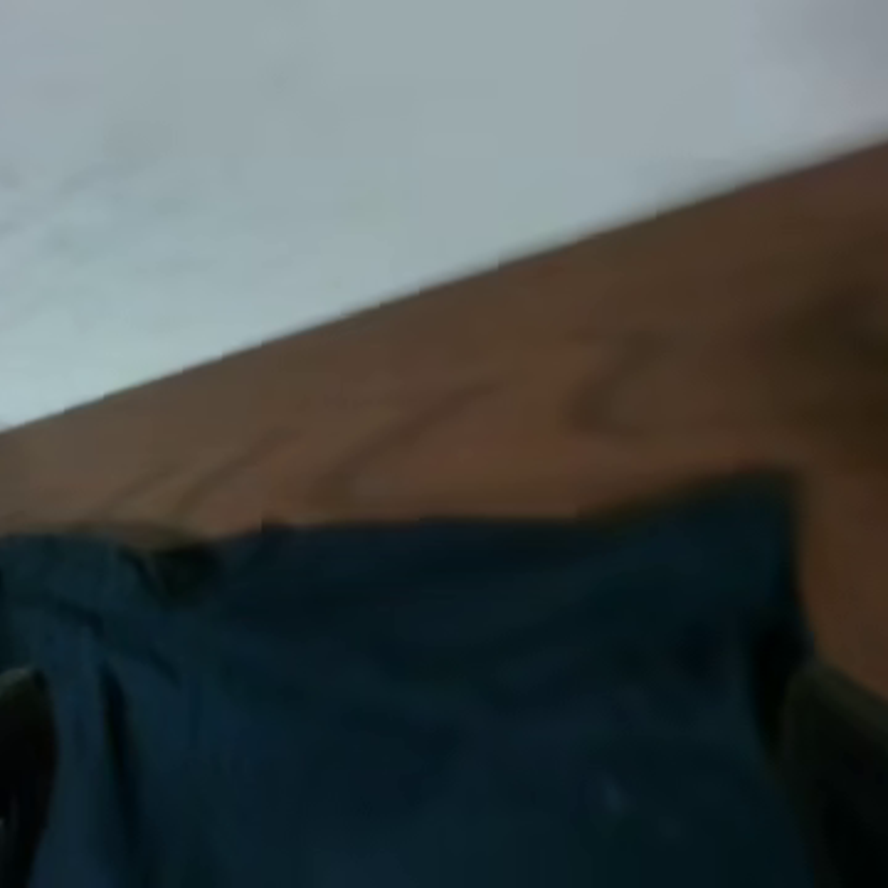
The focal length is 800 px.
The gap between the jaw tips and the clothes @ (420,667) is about 24 centimetres.
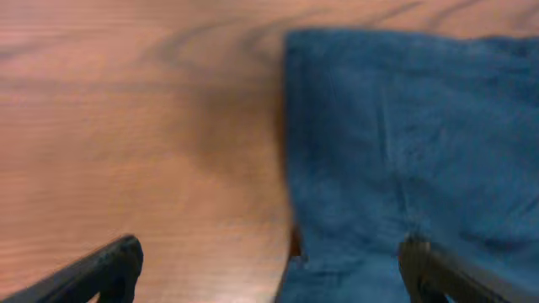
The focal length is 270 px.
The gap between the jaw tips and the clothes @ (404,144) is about 22 centimetres.
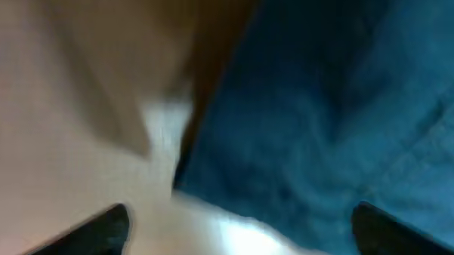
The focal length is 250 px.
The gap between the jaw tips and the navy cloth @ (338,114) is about 6 centimetres.
